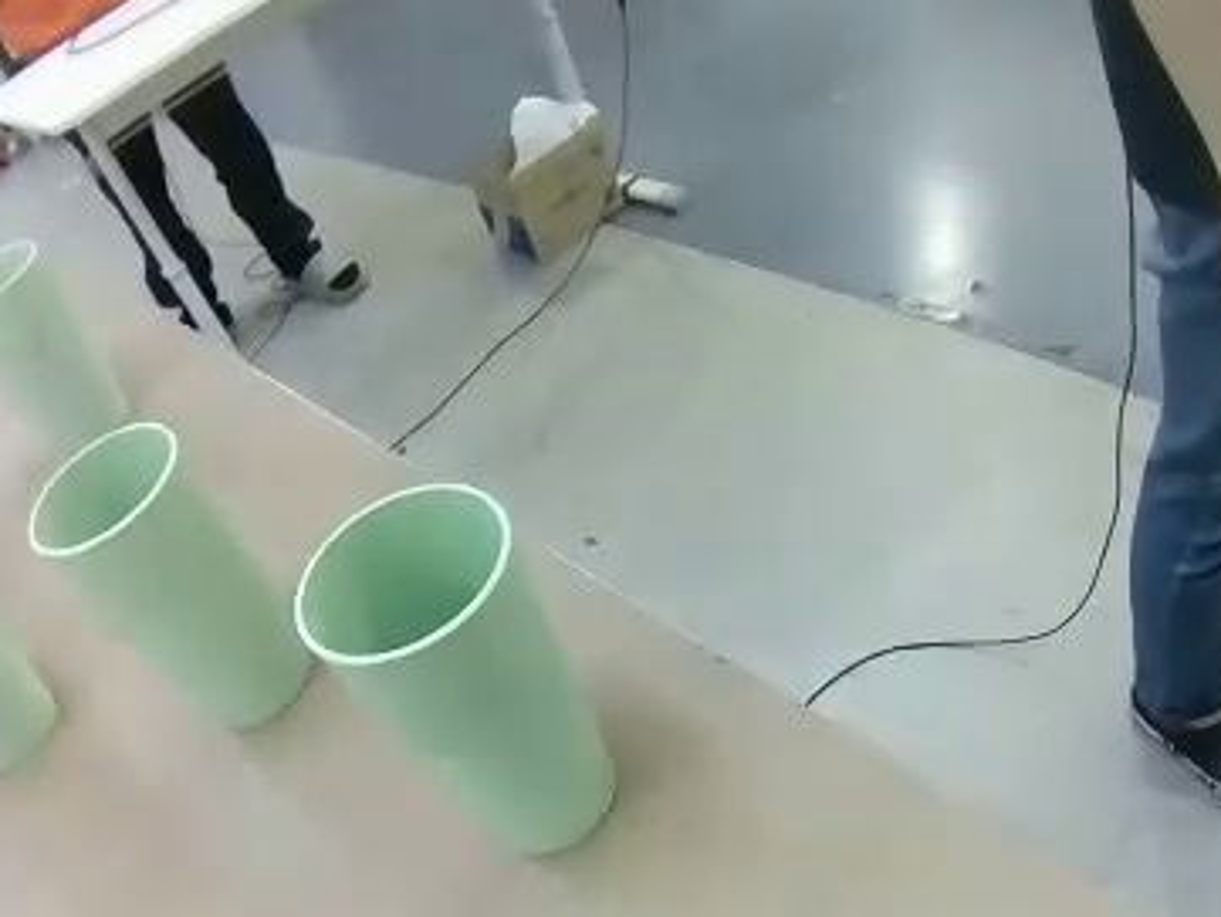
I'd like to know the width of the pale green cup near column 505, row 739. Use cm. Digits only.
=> 7.3
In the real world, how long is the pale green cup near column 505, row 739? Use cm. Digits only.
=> 16.7
